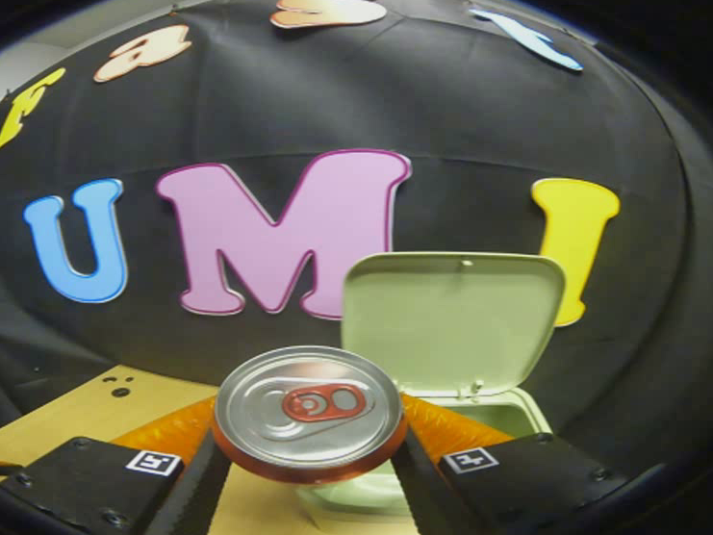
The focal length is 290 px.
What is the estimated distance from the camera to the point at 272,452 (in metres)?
0.08

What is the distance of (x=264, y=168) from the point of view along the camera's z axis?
0.36m

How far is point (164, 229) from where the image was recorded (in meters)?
0.40

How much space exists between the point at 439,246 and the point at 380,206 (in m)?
0.10

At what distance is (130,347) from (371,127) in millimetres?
746

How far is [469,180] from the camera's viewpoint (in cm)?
34.9

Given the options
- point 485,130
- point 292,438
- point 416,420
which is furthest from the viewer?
point 485,130

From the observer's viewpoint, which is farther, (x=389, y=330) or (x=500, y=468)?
(x=389, y=330)

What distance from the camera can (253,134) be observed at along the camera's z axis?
1.101 ft

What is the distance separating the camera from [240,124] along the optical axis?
329 mm

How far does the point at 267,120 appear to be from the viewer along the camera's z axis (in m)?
0.33

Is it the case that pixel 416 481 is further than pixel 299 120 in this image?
No

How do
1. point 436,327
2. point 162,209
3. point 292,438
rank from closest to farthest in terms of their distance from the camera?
point 292,438
point 436,327
point 162,209

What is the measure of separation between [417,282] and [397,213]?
16.0 cm

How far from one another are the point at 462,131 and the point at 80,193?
69.8 cm

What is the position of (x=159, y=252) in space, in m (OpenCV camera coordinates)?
(-0.332, -0.039, 0.413)

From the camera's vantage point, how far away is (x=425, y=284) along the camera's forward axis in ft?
0.81

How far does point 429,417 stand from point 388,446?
29mm

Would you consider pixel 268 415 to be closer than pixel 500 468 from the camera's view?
No

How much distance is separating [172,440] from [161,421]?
1.7 centimetres

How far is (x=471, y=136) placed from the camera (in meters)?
0.32

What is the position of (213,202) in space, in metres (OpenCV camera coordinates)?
(-0.201, -0.112, 0.375)

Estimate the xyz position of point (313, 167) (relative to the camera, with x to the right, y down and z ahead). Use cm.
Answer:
(-5.1, -14.8, 35.4)
